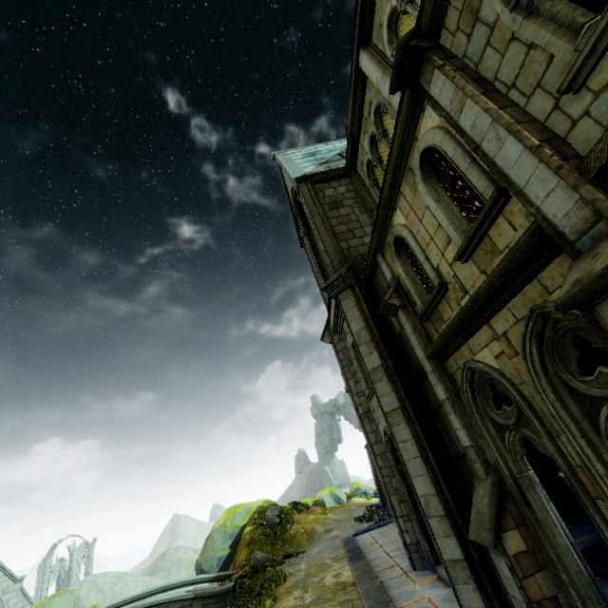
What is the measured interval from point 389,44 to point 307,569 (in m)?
20.4

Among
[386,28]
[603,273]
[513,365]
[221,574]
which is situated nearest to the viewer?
[603,273]

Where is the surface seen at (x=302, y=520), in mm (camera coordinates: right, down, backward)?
(-104, 15729, -22125)

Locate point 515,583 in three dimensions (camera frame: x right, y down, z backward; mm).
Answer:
(3553, 4702, -5109)

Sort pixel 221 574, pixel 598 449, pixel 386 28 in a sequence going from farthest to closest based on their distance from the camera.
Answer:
pixel 221 574 > pixel 386 28 > pixel 598 449

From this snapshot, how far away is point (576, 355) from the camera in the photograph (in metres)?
3.91

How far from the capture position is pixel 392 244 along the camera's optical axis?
7930 mm

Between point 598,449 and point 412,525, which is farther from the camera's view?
point 412,525

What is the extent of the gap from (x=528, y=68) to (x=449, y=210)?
2.27m

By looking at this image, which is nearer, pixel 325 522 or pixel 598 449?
pixel 598 449

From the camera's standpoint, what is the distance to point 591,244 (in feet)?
9.78

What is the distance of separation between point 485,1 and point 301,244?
13.1m

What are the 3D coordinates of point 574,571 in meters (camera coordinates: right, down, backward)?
(4.33, 4.29, -4.87)

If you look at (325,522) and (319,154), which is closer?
(319,154)

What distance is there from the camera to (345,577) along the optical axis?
37.8 feet

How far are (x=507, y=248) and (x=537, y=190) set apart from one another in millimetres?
1152

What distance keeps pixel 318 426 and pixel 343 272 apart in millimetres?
77027

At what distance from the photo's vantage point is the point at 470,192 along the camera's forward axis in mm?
9141

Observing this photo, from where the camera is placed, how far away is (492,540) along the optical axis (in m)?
5.34

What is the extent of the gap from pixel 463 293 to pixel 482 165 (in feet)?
7.28

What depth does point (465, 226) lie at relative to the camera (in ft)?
17.2

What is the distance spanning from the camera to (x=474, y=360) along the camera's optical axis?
5.74 meters

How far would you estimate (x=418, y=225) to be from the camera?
21.5ft
